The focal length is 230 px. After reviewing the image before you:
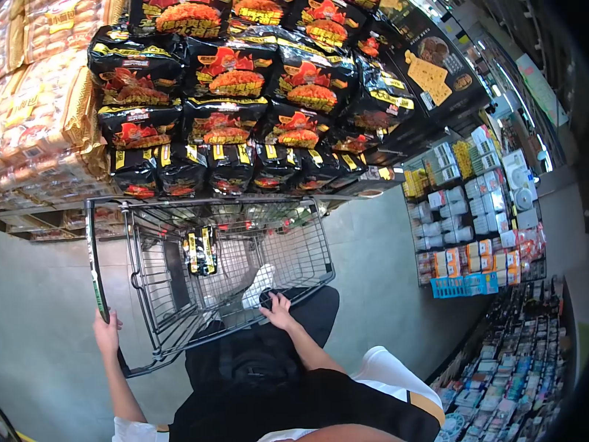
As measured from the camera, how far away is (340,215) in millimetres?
2051

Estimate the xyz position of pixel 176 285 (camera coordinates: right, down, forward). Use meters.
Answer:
(-0.437, 0.245, 0.739)

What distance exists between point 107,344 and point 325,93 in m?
0.778

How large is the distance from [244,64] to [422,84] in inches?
20.43

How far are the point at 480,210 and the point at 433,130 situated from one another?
1.681 m

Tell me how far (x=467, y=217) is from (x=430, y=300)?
1.068 m

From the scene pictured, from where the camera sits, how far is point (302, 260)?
1133mm

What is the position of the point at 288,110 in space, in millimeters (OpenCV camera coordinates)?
(-8, -266, 501)

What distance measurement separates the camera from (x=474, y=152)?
155.9 cm

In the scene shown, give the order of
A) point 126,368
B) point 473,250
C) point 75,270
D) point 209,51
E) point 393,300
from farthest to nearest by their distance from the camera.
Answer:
point 393,300 → point 473,250 → point 75,270 → point 126,368 → point 209,51

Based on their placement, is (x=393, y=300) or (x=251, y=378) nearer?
(x=251, y=378)

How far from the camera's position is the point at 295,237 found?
1181mm

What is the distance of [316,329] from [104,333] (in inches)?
25.25

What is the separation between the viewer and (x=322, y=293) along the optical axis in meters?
0.846

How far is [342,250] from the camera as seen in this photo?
1.988 meters

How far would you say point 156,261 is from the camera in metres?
1.210

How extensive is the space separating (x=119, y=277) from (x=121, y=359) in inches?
39.21

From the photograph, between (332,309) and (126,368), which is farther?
(332,309)

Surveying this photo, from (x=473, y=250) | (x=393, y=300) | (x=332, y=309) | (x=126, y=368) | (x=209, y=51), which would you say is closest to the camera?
(x=209, y=51)

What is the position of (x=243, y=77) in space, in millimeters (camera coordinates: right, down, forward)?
(-96, -294, 389)

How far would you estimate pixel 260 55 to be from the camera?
0.354 m

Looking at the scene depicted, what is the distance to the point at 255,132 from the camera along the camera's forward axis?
58.2 cm

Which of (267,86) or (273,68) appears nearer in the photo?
(273,68)
